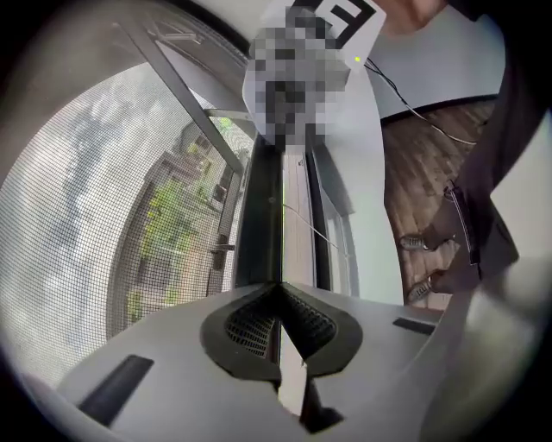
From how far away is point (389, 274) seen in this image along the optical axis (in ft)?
2.256

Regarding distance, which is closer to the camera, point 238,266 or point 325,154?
point 238,266

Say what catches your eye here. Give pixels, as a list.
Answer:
- mesh (85,198)

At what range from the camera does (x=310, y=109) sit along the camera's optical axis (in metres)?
0.129

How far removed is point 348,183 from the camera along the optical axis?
683 mm

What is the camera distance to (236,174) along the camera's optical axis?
0.552 meters

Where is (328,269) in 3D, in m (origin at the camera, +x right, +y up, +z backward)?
(0.103, -0.096, -0.233)

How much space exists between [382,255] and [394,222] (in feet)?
0.962

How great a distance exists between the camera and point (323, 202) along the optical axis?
30.5cm

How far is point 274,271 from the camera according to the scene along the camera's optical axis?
113mm

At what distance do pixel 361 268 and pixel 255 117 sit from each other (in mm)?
1114

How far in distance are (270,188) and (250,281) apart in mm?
94

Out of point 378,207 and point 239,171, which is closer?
point 239,171

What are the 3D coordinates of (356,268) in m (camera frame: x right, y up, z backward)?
(0.638, -0.382, -0.886)

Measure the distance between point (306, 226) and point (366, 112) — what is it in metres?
0.453

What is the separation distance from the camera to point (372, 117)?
325mm

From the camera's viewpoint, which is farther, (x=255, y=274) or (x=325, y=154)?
(x=325, y=154)

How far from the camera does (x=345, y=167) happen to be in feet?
1.896
